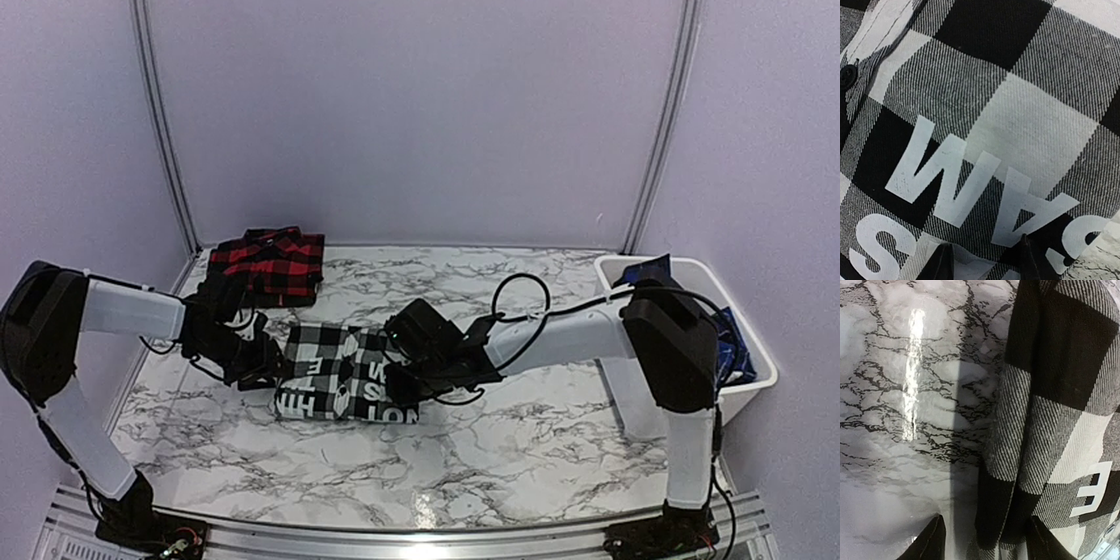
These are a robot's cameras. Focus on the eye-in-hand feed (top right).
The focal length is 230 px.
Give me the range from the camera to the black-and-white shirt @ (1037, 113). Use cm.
8.1 cm.
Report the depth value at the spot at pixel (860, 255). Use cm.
9.2 cm.
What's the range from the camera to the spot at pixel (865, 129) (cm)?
10.6 cm.
